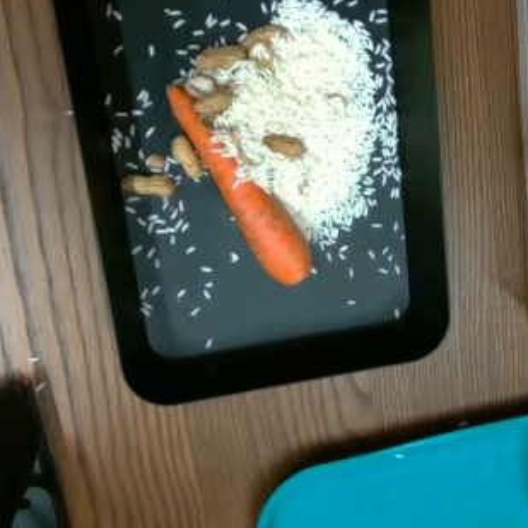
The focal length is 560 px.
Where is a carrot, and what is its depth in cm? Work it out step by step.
Location: (275, 240)
Edges: (181, 87), (302, 281)
Apparent size = √((302 − 181)² + (281 − 87)²) = 229 px
Physical size ≈ 12.7 cm
Distance from the camera = focal length × physical size / apparent size = 560 × 12.7 / 229 = 31.1 cm
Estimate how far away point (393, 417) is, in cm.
37.3
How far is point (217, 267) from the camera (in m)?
0.330
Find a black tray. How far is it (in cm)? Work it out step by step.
Location: (363, 316)
Edges: (85, 159), (436, 135)
Apparent size = √((436 − 85)² + (159 − 135)²) = 352 px
Physical size ≈ 20.5 cm
Distance from the camera = focal length × physical size / apparent size = 560 × 20.5 / 352 = 32.6 cm
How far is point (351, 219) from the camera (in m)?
0.339
